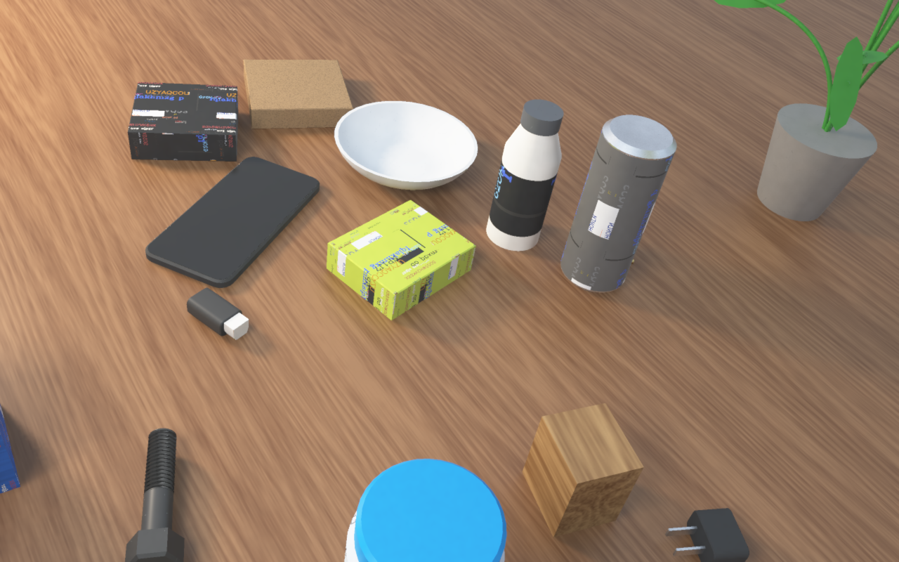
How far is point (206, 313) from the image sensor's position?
1.787 ft

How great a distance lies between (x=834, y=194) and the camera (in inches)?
28.79

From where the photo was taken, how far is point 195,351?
1.761 feet

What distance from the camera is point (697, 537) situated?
47.9 centimetres

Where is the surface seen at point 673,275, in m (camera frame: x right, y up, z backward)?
(0.185, 0.005, -0.668)

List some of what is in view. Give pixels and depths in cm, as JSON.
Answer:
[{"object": "box", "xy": [184, 122], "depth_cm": 67.8}]

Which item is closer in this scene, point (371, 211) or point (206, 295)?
point (206, 295)

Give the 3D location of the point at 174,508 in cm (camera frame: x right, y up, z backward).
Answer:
(-15.4, -12.7, -45.3)

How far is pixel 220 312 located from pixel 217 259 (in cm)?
6.2

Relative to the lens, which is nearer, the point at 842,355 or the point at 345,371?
the point at 345,371

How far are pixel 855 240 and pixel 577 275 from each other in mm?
297

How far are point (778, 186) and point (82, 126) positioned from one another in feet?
2.042

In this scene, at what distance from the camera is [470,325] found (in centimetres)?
59.1

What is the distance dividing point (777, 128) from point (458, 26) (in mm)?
397

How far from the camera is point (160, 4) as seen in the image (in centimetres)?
88.4

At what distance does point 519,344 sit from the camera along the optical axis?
0.584 meters

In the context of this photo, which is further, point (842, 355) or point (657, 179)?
point (842, 355)

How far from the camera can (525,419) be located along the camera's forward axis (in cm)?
53.4
